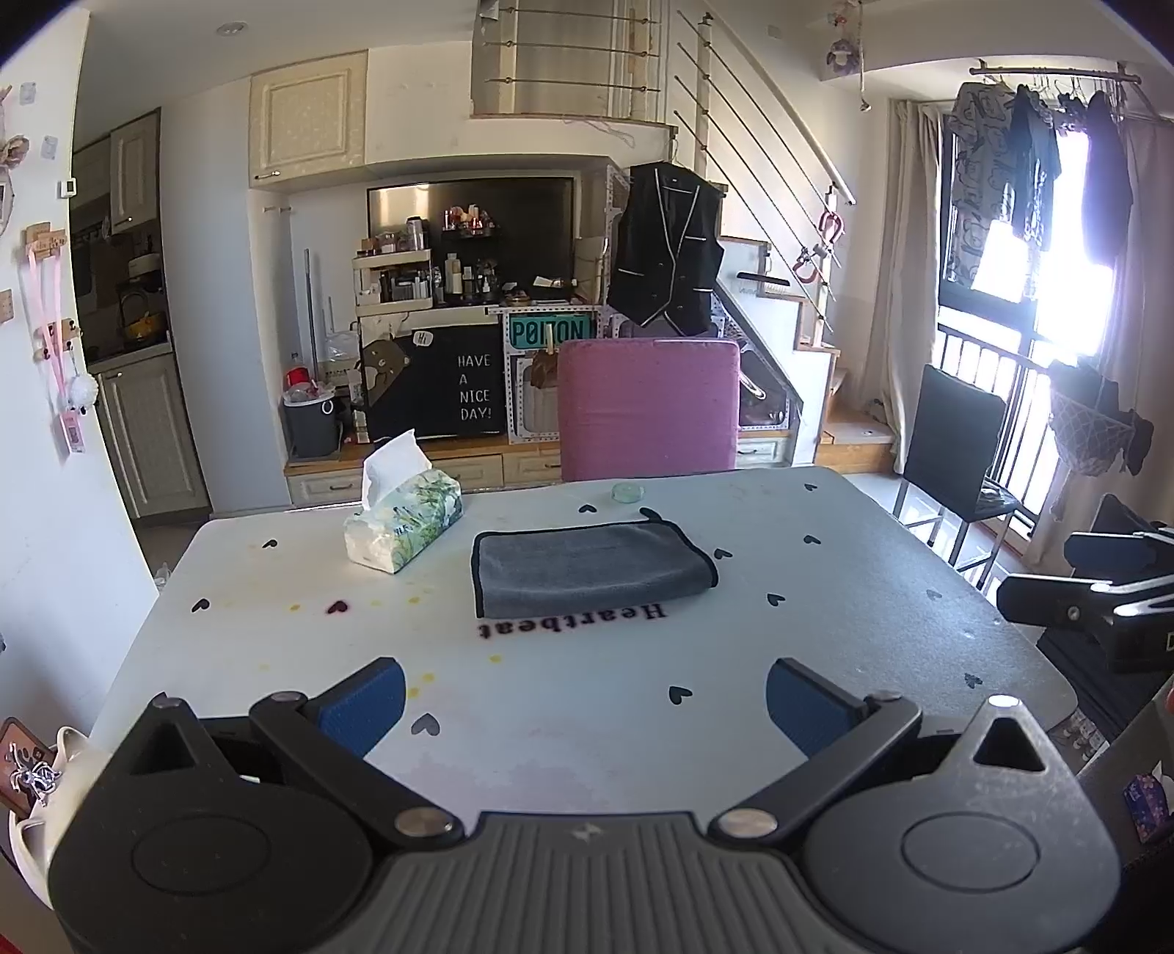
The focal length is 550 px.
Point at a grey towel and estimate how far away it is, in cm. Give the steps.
Location: (613, 564)
Opposite edges: (473, 582), (697, 548)
Apparent size = √((697 - 473)² + (582 - 548)²) = 227 px
Actual size ≈ 29.5 cm
Depth = focal length · actual size / apparent size = 550 · 29.5 / 227 = 71.5 cm
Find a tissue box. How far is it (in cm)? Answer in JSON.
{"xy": [389, 534], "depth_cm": 66.9}
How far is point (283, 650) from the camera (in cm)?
55.9
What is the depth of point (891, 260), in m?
2.486
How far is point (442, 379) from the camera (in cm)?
217.4
